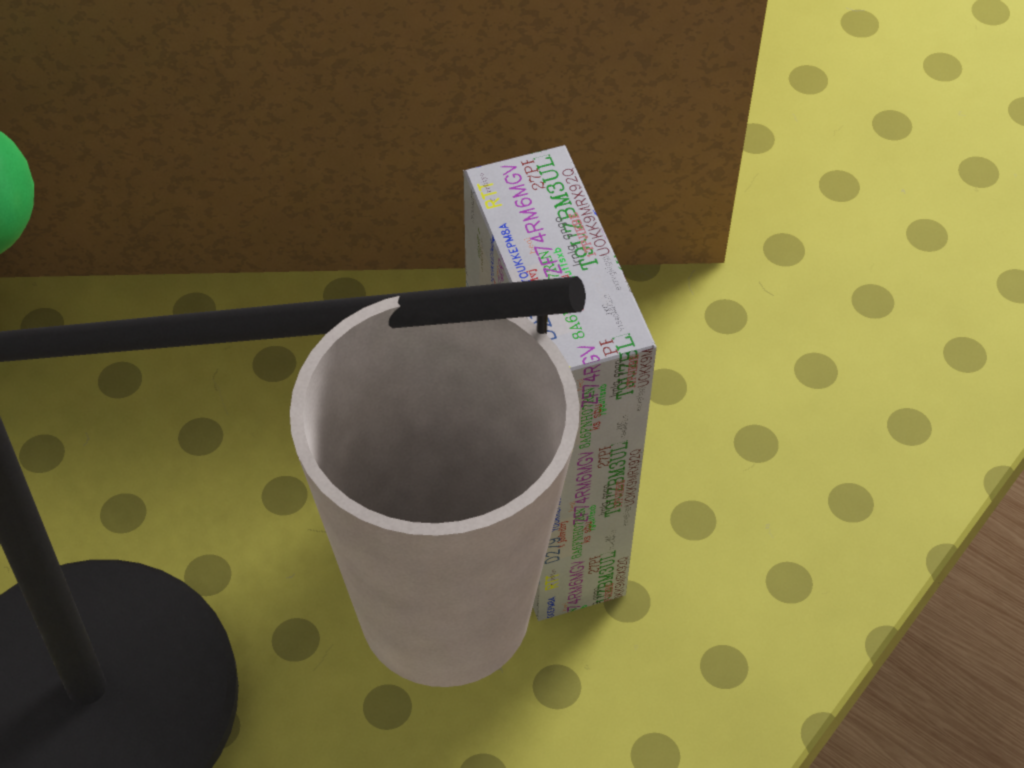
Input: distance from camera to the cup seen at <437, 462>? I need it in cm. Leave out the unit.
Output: 50.7
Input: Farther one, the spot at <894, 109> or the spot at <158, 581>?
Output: spot at <894, 109>
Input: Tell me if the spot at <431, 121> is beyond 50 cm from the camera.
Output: yep
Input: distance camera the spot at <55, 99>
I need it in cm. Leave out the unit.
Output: 74.8
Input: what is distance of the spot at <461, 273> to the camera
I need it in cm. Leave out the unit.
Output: 84.6
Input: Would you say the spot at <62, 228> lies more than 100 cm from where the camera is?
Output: nope
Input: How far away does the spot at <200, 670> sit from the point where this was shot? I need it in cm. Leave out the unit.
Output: 72.4
